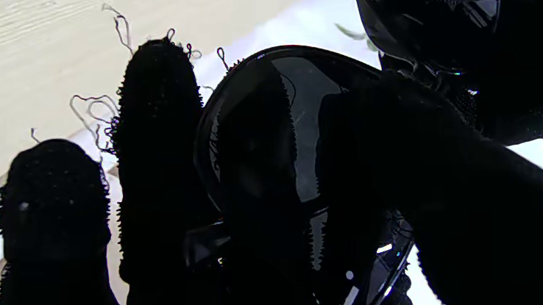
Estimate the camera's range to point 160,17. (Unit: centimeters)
The depth is 37.3 cm.

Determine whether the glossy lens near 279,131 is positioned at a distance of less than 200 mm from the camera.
yes

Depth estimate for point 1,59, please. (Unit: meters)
Looks like 0.256 m.

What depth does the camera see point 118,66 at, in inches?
15.4 in.

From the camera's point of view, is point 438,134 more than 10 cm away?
no

